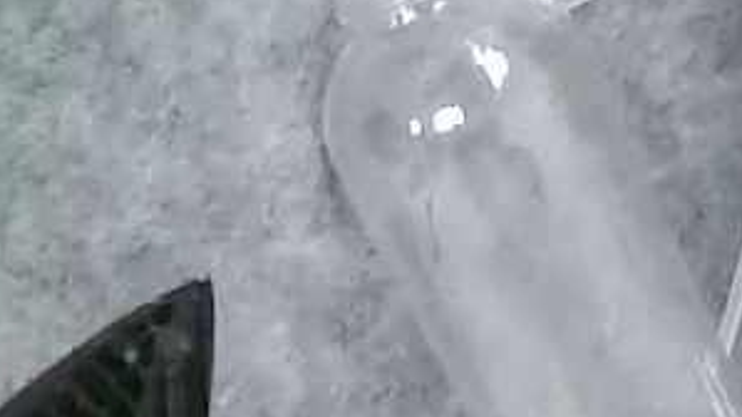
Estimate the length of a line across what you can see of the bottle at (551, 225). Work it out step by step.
Physical size ≈ 4.7 cm
Endpoints: (408, 297), (641, 181)
Size in pixels = √((641 - 408)² + (297 - 181)²) = 260 px
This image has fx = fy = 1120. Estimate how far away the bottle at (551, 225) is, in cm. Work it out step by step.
Distance = focal length · physical size / size in pixels = 1120 · 4.7 / 260 = 20.2 cm
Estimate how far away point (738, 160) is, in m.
0.201
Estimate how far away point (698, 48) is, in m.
0.194
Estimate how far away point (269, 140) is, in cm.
18.8
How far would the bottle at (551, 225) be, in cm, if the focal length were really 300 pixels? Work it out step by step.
Distance = focal length · physical size / size in pixels = 300 · 4.7 / 260 = 5.4 cm
